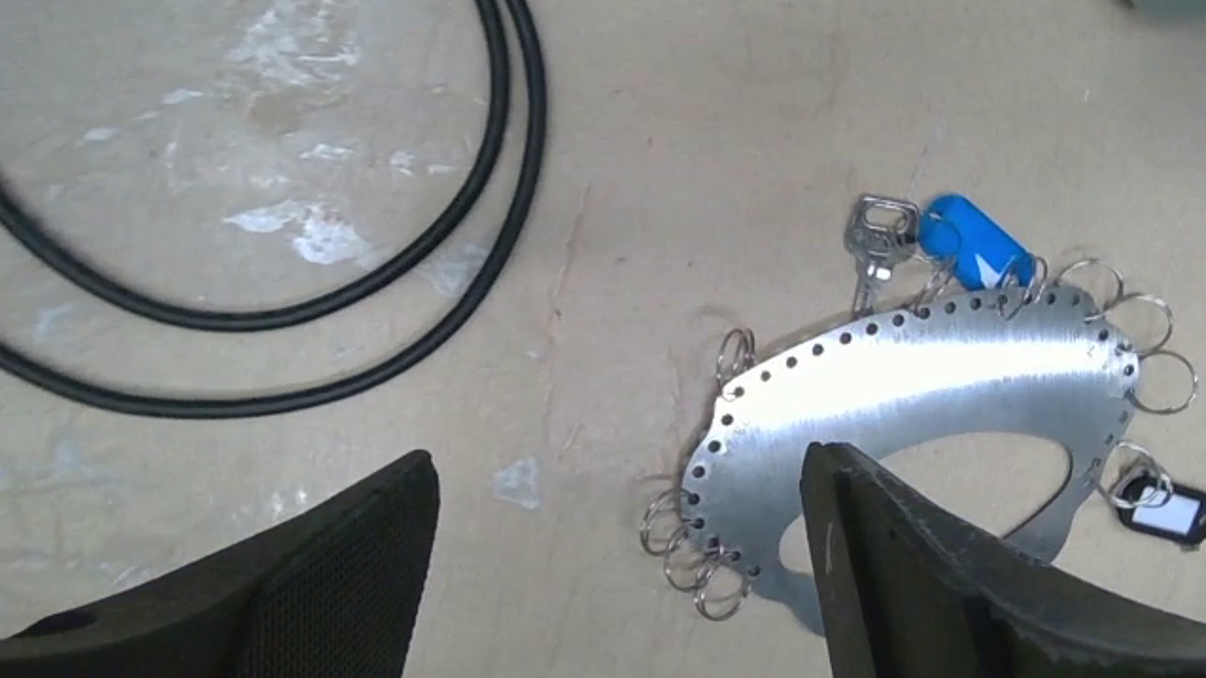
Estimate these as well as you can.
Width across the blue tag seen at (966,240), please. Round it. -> 2 centimetres
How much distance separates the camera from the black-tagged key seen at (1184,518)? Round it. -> 31 centimetres
